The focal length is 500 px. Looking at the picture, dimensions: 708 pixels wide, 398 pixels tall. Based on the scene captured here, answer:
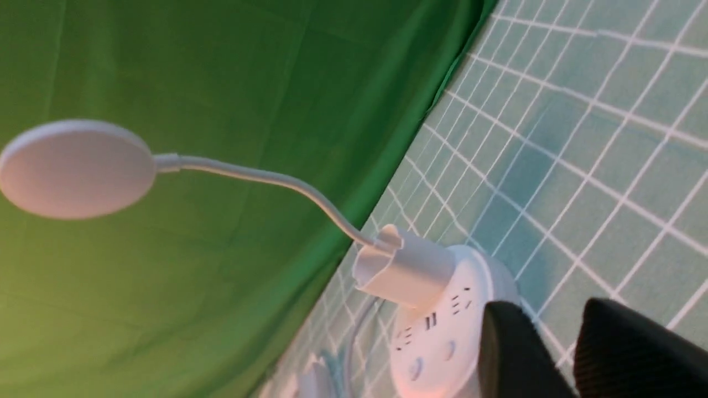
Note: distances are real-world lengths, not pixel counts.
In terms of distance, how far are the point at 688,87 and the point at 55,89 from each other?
0.621 meters

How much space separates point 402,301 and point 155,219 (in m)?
0.406

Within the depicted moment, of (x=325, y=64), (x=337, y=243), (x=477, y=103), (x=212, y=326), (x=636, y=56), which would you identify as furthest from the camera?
(x=212, y=326)

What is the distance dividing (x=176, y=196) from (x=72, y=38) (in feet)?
0.711

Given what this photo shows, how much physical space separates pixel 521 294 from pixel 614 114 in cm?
14.5

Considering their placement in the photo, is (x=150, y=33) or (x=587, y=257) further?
(x=150, y=33)

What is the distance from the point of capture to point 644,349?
0.292ft

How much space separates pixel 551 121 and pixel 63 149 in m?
0.352

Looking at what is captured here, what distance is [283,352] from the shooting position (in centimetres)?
79.2

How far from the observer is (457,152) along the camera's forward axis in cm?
54.0

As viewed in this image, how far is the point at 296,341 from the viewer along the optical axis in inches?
30.28

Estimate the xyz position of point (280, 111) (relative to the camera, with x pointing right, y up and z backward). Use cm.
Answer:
(-10.4, 12.0, -62.2)

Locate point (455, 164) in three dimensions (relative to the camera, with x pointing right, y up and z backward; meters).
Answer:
(0.097, 0.046, -0.532)

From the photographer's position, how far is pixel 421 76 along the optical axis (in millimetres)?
618

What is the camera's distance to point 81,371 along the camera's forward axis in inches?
31.46

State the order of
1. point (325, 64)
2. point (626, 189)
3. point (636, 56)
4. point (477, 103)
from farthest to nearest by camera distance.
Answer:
1. point (325, 64)
2. point (477, 103)
3. point (636, 56)
4. point (626, 189)

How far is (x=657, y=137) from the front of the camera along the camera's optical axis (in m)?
0.317

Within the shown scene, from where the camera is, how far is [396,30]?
0.592 metres

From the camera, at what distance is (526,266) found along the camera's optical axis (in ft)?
1.242

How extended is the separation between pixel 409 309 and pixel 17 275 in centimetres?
58.1

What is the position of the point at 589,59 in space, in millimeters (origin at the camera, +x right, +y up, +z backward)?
(180, 118, -401)

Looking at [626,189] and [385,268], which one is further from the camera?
[385,268]

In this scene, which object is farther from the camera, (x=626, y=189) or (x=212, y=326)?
(x=212, y=326)
